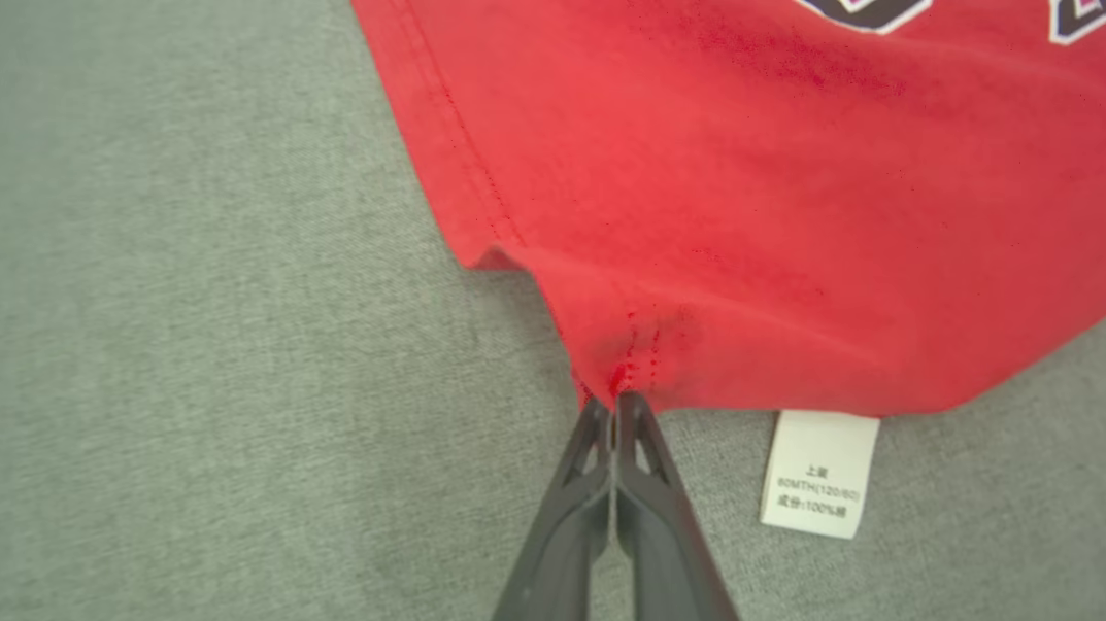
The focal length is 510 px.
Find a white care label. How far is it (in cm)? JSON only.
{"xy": [822, 475], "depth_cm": 12.3}
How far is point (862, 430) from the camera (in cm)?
12.7
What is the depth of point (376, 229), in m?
0.131
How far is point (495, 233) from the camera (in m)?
0.132
